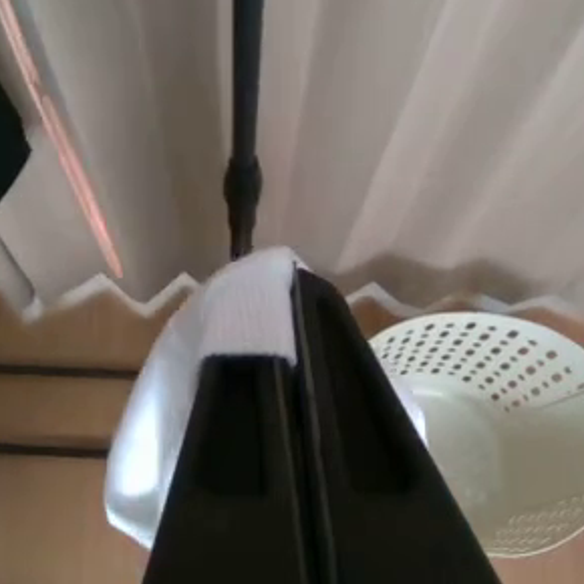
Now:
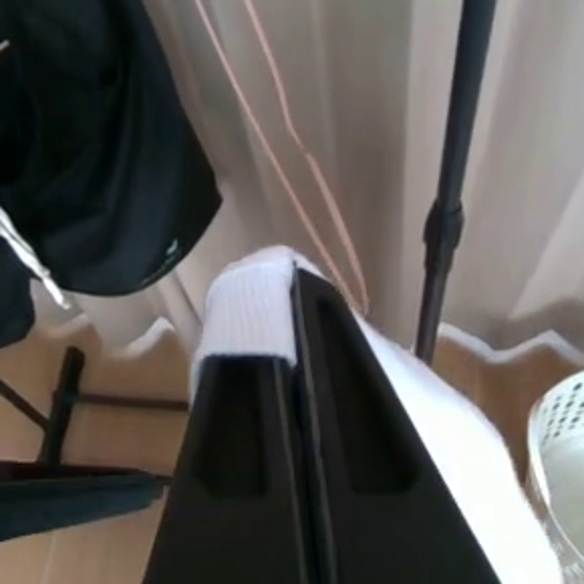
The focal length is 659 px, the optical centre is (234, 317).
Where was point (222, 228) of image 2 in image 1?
[38, 179]
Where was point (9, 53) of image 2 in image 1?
out of view
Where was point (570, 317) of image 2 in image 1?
[388, 270]
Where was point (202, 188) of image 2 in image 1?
out of view
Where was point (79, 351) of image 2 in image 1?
out of view
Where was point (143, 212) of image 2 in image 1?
out of view
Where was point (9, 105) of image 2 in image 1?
out of view
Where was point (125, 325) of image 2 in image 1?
out of view
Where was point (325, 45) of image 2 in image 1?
out of view
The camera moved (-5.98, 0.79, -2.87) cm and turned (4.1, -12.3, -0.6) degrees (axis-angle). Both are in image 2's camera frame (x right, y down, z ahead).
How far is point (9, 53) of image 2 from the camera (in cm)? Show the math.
Same point in image 1: out of view, so can't triangulate
Depth by eye ≈ 60.1 cm
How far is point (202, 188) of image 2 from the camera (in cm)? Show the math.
Same point in image 1: out of view, so can't triangulate
Depth by eye ≈ 86.5 cm
